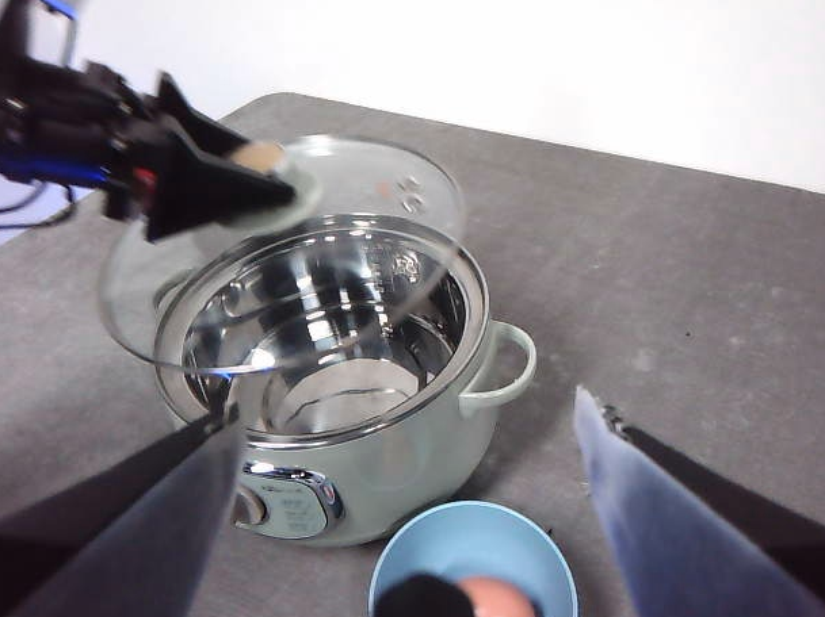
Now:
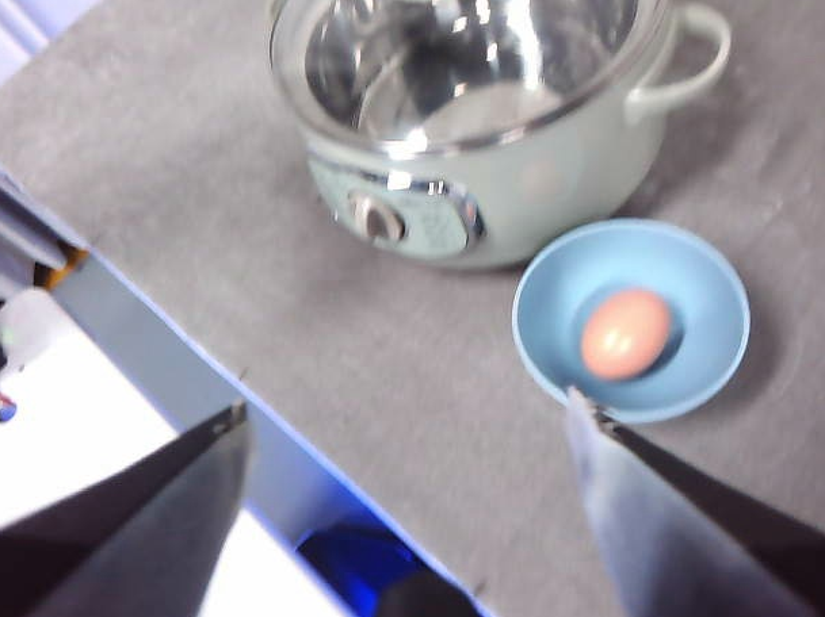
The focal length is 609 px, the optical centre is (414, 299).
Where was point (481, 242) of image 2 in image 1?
[340, 523]
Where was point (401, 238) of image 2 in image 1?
[263, 521]
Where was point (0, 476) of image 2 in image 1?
out of view
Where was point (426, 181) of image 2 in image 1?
[288, 472]
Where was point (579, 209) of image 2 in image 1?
[429, 487]
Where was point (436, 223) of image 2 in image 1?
[297, 507]
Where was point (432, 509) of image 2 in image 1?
out of view
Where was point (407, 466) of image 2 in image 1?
out of view
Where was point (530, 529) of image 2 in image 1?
out of view
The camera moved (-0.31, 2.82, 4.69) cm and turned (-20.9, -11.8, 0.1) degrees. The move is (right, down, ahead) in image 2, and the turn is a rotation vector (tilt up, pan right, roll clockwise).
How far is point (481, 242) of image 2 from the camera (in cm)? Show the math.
In image 1: (340, 523)
Lens distortion: small
Without the rotation = (340, 523) rotated by (20.9, 11.8, -0.1) degrees = (468, 290)
Disparity in y = 290 - 242 = 48 px
Pixels from centre = 290 - 299 = -9 px
Depth = (focal length × move down - pixels from centre × move ahead) / disparity = (609 × 2.82 - (-9) × 4.69) / 48 = (1717.38 - (-42.21)) / 48 = 1759.59 / 48 = 36.7 cm
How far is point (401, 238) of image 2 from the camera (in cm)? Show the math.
In image 1: (263, 521)
Lens distortion: small
Without the rotation = (263, 521) rotated by (20.9, 11.8, -0.1) degrees = (398, 286)
Disparity in y = 286 - 238 = 48 px
Pixels from centre = 286 - 299 = -13 px
Depth = (focal length × move down - pixels from centre × move ahead) / disparity = (609 × 2.82 - (-13) × 4.69) / 48 = (1717.38 - (-60.97)) / 48 = 1778.35 / 48 = 37.0 cm
